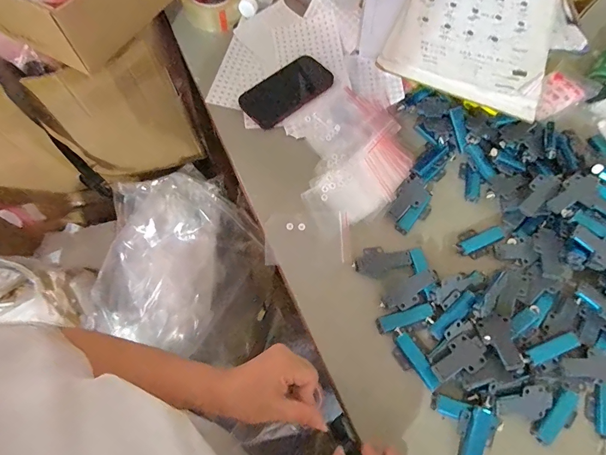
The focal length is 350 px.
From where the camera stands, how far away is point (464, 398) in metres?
0.43

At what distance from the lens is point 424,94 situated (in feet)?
2.02

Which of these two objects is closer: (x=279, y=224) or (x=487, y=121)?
(x=279, y=224)

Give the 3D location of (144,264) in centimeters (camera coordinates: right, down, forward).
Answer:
(-36.9, 8.6, 81.2)

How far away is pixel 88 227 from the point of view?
0.98 metres

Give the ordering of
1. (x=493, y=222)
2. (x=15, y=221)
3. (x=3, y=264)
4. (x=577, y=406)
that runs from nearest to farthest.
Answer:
(x=577, y=406), (x=493, y=222), (x=3, y=264), (x=15, y=221)

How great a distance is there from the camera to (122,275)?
80.0cm

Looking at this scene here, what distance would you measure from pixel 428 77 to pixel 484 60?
9.0 cm

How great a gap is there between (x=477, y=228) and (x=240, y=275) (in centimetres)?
53.2

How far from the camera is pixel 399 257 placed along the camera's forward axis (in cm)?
50.2

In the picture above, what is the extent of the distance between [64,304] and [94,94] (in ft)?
1.34

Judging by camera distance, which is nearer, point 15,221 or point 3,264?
point 3,264

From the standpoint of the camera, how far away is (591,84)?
0.63m

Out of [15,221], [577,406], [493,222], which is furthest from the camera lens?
[15,221]

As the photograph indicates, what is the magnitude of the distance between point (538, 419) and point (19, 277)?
0.92 meters

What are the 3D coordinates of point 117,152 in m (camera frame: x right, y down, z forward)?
(-0.415, -0.168, 0.781)

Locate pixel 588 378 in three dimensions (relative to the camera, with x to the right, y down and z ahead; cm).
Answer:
(36.4, 19.3, 44.4)

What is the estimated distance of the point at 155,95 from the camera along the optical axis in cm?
70.7

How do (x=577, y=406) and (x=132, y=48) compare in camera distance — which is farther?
(x=132, y=48)

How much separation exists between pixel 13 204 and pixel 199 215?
1.489 feet

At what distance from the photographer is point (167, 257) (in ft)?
2.71

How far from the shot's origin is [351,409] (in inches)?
17.54

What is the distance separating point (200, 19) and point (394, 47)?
0.39m
